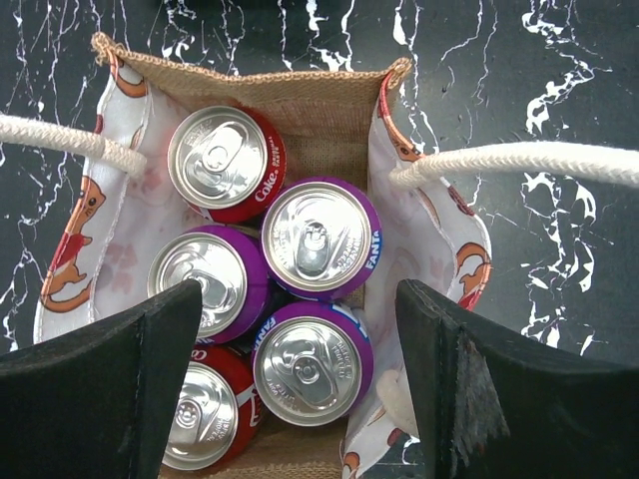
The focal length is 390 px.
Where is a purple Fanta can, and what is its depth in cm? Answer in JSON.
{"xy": [320, 229], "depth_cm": 19.2}
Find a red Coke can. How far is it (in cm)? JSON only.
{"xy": [227, 155], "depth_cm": 19.9}
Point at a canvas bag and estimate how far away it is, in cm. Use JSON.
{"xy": [331, 117], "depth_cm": 21.2}
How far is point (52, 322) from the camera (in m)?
0.182
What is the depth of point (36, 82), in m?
0.344
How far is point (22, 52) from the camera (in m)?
0.347
